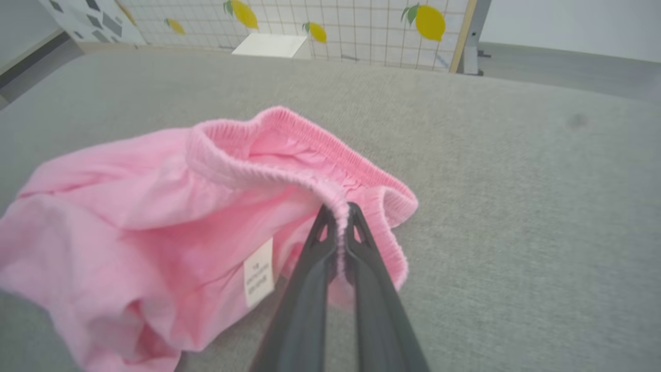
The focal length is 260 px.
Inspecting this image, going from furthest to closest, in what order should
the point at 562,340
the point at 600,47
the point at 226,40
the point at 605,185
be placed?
the point at 226,40, the point at 600,47, the point at 605,185, the point at 562,340

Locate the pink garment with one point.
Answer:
[129, 206]

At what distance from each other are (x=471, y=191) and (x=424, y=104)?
11.1cm

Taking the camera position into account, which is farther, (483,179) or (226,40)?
(226,40)

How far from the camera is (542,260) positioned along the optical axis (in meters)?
0.164

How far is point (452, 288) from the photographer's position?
0.161 meters

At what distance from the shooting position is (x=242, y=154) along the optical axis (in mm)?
171

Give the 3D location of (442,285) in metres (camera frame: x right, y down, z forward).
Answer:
(0.071, 0.065, 0.163)

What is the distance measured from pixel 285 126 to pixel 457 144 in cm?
15.1

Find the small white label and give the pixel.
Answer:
[259,272]

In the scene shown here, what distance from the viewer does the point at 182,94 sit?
31.8 centimetres

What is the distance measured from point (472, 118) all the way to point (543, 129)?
61 millimetres

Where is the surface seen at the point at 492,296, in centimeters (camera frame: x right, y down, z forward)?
(9.9, 6.9, 15.6)

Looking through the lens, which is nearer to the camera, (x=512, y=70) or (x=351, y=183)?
(x=351, y=183)

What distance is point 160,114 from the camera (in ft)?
0.975

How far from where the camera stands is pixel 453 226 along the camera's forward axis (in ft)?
0.601

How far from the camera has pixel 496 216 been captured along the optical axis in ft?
0.605

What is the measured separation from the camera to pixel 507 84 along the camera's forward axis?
10.84 inches

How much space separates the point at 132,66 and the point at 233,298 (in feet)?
1.423
